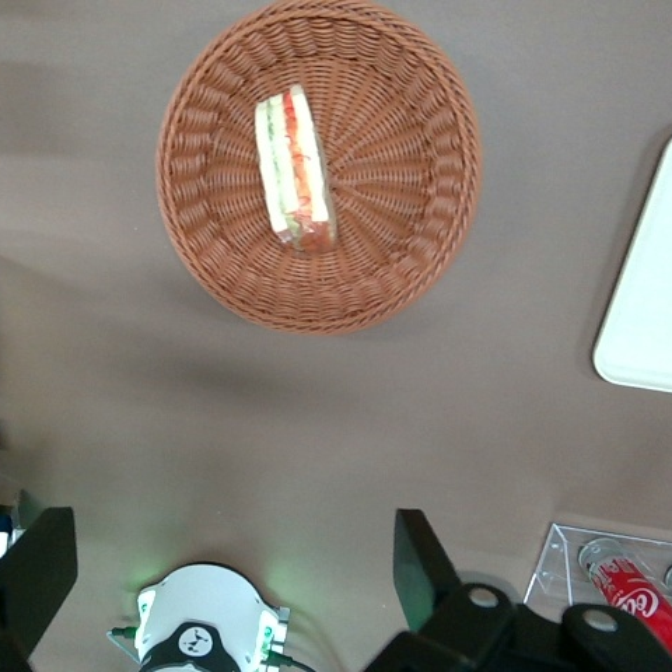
1. Would the sandwich be narrow enough to fit between fingers spread 20 mm apart?
No.
2. the move from the sandwich @ (296, 168) to the basket @ (388, 252) in camera left/right, up/down, forward/back?
97 mm to the right / 51 mm down / 105 mm forward.
